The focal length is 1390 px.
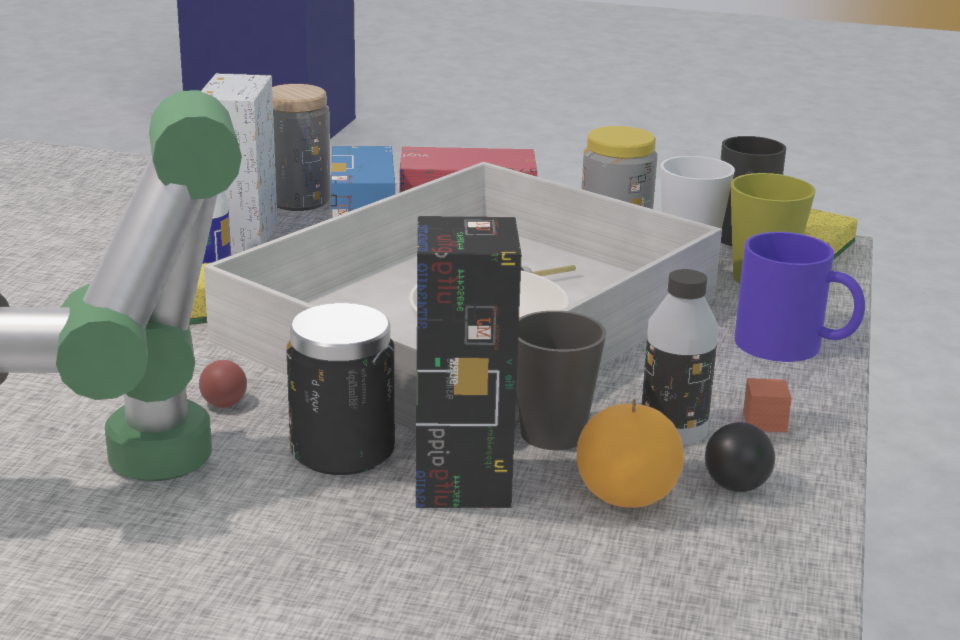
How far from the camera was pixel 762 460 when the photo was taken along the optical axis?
3.399ft

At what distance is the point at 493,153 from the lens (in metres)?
1.593

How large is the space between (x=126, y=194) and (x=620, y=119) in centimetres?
286.2

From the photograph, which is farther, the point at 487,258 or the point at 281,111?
the point at 281,111

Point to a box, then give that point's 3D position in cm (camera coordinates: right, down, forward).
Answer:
(466, 360), at (-1.0, 2.9, 98.1)

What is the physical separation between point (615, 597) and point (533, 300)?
0.427m

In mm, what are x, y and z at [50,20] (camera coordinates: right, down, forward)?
(-1640, -1144, 5312)

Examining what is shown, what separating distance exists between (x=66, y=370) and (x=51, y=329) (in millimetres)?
32

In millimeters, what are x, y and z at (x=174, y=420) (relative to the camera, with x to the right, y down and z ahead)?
(-232, 76, 1058)

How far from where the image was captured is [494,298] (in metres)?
0.962

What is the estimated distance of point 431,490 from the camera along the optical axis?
102.6cm

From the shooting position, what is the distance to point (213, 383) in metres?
1.141

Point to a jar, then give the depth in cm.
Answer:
[621, 164], 149.6 cm

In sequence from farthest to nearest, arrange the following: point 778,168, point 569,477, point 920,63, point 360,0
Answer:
point 360,0
point 920,63
point 778,168
point 569,477

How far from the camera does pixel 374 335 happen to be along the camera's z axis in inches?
40.84

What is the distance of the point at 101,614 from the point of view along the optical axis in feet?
2.978

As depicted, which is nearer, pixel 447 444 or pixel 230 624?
pixel 230 624

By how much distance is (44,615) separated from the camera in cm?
90.5

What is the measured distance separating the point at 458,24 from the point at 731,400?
14.454 feet
